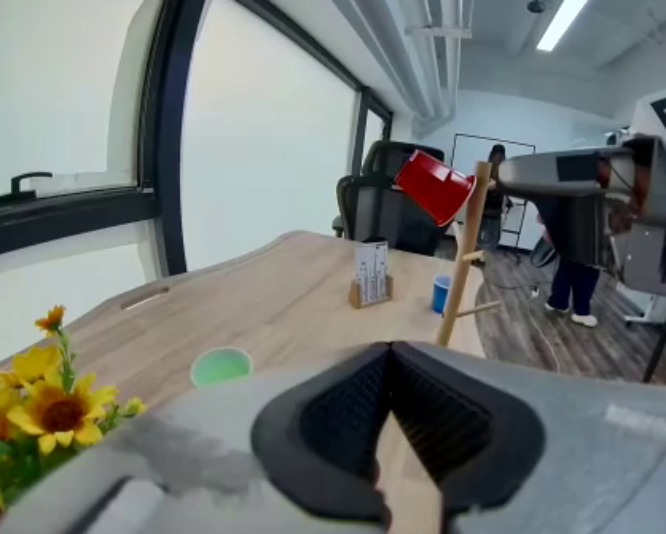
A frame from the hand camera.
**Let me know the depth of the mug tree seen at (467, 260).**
The distance between the lens and the mug tree seen at (467, 260) is 277 mm.

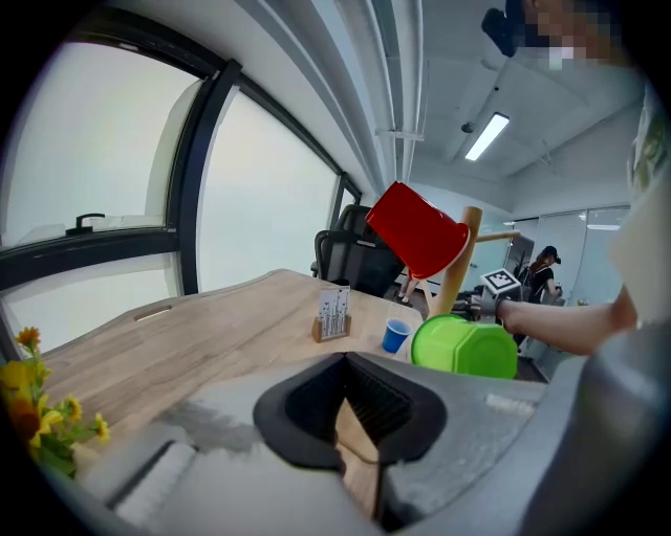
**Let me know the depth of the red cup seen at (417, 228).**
The distance between the lens and the red cup seen at (417, 228) is 118 mm.

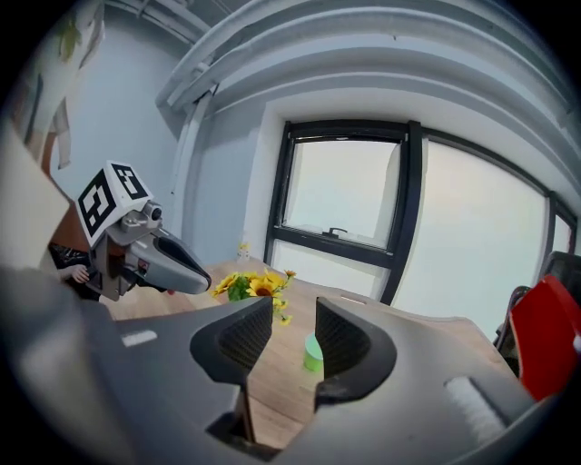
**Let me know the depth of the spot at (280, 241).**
The distance between the lens and the spot at (280, 241) is 1116 mm.

